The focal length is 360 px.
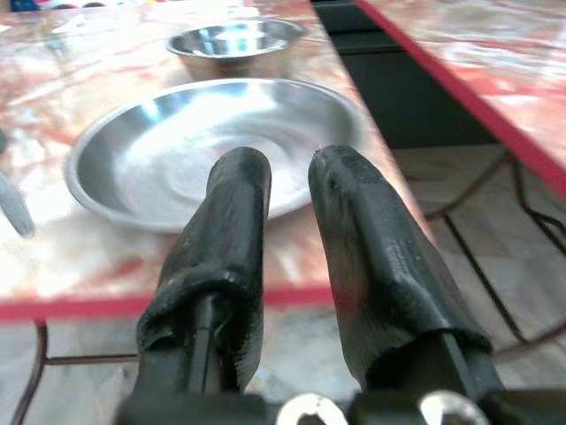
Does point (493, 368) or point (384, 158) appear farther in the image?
point (384, 158)

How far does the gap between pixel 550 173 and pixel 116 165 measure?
29.9 cm

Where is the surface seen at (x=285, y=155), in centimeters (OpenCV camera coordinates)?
(0.5, -3.6, 26.0)

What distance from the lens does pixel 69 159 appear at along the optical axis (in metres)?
0.24

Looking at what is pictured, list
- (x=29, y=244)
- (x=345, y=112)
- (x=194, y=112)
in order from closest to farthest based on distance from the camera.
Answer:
1. (x=29, y=244)
2. (x=345, y=112)
3. (x=194, y=112)

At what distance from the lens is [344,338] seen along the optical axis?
83 millimetres

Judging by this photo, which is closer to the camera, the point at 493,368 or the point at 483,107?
the point at 493,368

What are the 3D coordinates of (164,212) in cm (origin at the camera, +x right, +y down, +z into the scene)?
(-6.9, 0.4, 22.0)

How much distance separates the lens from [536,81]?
0.32 m

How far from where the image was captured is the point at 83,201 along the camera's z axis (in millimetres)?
200

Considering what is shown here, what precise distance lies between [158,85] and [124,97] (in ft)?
0.14

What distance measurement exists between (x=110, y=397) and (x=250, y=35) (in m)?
0.88

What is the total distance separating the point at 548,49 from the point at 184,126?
38.9cm

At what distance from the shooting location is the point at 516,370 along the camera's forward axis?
2.781 ft

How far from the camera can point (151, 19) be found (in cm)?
71.0

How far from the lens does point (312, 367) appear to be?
88.9cm

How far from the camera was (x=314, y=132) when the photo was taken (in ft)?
0.91

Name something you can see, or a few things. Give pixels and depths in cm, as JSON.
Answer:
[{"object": "plate", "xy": [213, 146], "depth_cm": 27.5}]
